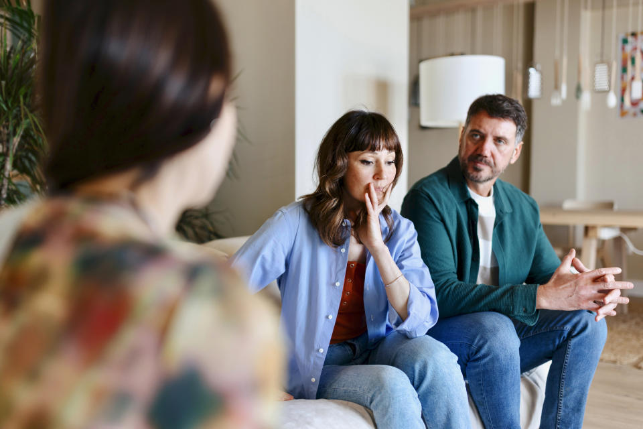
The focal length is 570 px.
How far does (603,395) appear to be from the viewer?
104 inches

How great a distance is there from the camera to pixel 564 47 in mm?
5152

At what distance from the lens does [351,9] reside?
2.72 m

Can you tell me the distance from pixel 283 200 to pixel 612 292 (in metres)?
1.34

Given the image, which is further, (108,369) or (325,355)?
(325,355)

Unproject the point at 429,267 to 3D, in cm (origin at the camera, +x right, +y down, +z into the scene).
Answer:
(36, 18, 189)

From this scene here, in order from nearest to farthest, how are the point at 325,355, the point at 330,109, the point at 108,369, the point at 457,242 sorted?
the point at 108,369, the point at 325,355, the point at 457,242, the point at 330,109

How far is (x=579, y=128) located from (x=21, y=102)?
461 cm

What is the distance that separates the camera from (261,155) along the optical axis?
8.38ft

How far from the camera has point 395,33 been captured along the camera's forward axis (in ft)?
10.1

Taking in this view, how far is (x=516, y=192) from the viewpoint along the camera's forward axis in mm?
2184

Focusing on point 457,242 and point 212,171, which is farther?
point 457,242

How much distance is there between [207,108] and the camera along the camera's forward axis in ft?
1.47

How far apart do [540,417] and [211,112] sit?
1790 mm

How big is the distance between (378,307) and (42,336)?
1.33m

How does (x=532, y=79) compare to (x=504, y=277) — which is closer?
(x=504, y=277)

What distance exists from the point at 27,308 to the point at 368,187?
1317 mm

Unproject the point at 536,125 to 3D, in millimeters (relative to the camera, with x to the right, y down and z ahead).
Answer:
(2005, -835, 5289)

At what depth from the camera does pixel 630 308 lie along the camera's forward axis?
450 centimetres

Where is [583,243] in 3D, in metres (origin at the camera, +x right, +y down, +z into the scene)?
(1.92, 0.21, 4.14)

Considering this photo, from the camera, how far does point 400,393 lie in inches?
53.5

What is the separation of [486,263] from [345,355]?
2.31ft

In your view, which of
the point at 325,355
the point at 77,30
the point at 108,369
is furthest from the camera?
the point at 325,355
